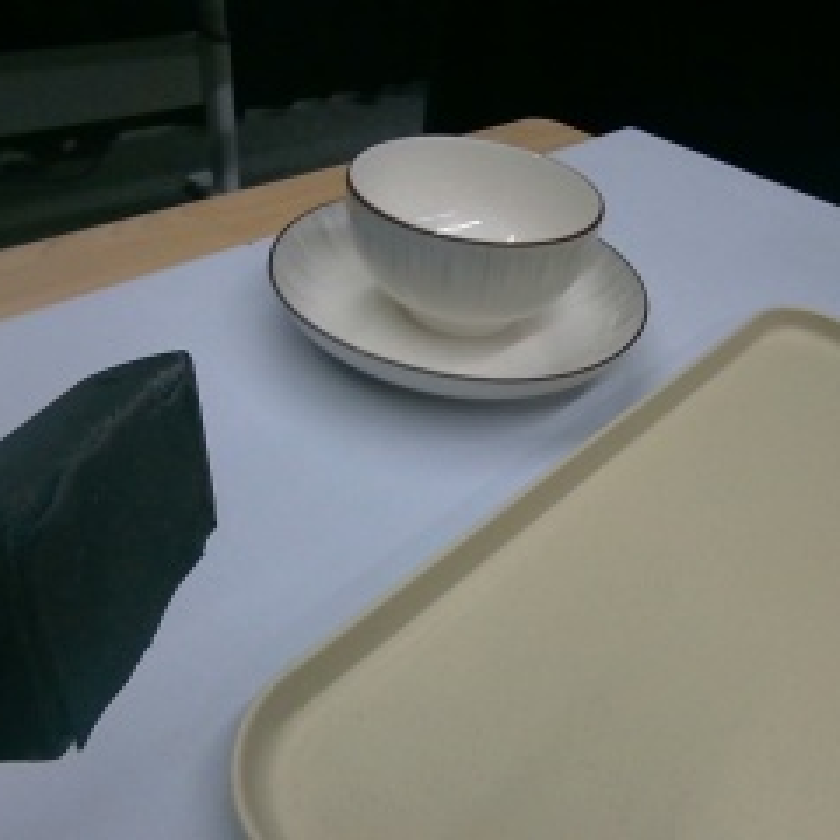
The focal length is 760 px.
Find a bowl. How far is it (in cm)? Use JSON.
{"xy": [474, 215], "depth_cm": 38.7}
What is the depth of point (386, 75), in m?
2.411
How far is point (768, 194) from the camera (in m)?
0.591
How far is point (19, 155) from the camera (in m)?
1.871
